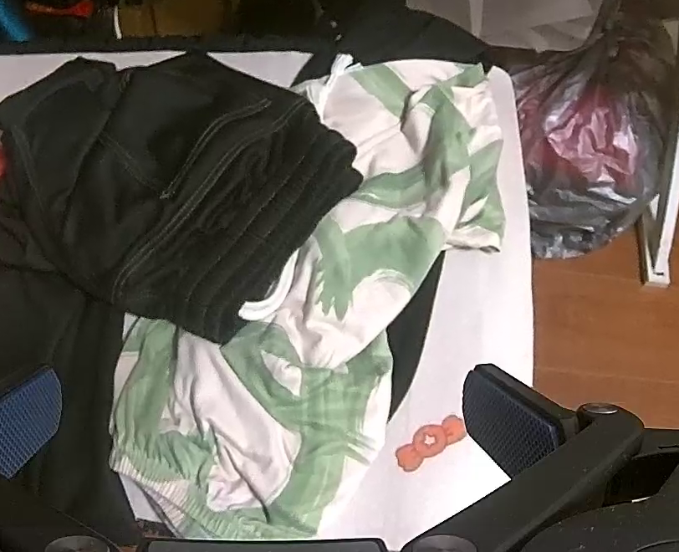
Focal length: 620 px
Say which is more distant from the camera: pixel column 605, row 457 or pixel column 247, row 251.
pixel column 247, row 251
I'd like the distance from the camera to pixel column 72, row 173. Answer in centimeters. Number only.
53.5
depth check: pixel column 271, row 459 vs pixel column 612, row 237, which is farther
pixel column 612, row 237
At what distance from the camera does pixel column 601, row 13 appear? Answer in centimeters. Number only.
87.8
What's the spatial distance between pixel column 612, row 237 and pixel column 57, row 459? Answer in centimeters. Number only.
93.0
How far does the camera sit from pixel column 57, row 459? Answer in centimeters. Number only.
47.9
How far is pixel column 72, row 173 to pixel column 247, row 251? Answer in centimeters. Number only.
18.3
